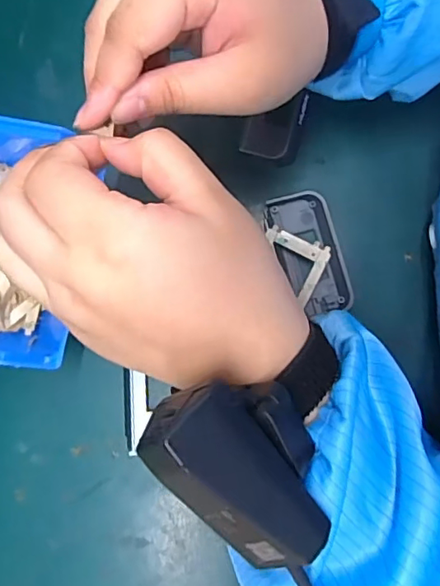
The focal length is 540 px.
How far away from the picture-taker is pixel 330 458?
0.660 feet

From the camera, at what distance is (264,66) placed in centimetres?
22.3

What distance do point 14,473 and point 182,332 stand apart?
0.171 m

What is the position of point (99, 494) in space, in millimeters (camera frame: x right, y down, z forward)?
(-66, 109, 318)

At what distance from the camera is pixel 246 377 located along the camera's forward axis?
212 mm

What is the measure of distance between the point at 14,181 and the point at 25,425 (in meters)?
0.162

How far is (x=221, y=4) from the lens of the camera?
205mm

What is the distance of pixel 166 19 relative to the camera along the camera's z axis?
20.4 centimetres

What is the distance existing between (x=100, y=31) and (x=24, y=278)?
0.347 ft

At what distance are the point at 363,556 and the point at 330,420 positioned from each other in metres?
0.058

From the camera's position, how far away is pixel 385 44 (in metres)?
0.258

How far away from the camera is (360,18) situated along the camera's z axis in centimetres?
23.9

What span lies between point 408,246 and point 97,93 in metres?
0.203

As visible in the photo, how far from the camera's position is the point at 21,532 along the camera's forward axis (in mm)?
311

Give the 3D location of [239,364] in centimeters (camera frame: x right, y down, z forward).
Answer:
(0.8, 2.5, 21.1)

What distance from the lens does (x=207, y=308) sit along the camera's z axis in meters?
0.203

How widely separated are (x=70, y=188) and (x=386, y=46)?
0.567 feet

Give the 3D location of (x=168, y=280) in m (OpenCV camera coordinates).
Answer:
(-0.018, -0.006, 0.196)
